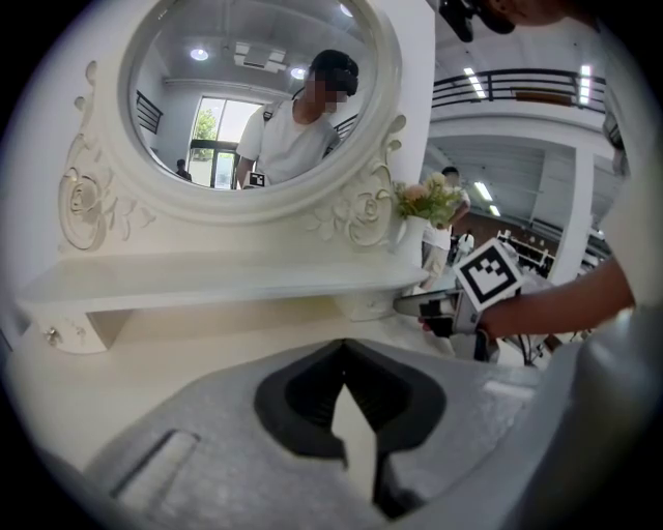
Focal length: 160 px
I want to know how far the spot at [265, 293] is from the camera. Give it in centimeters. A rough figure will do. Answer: 17 cm.
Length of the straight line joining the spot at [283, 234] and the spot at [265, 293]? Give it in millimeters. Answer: 121 mm.
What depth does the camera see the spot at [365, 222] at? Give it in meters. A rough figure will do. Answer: 0.32 m.
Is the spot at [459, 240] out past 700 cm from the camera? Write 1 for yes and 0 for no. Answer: 0
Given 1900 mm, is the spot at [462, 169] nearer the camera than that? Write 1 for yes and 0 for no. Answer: 0
